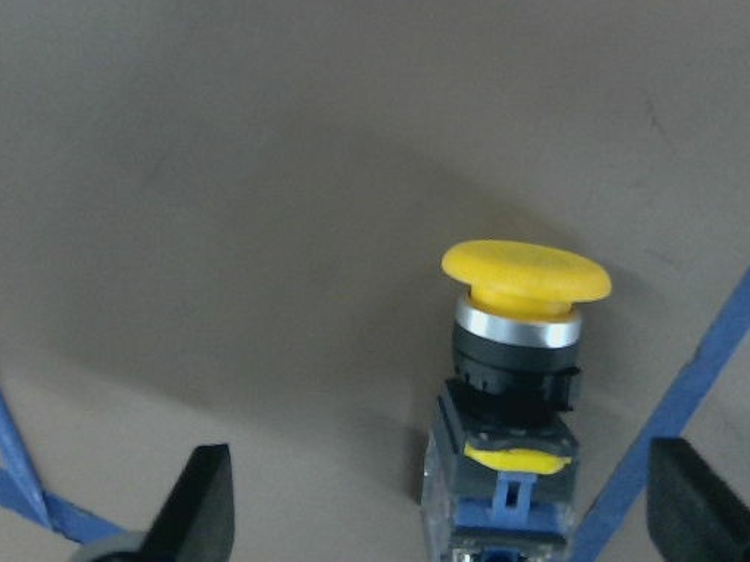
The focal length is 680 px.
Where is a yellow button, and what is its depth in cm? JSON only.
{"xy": [518, 282], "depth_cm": 14.7}
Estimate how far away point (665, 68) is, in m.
0.18
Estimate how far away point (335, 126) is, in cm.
17.3
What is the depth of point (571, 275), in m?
0.15
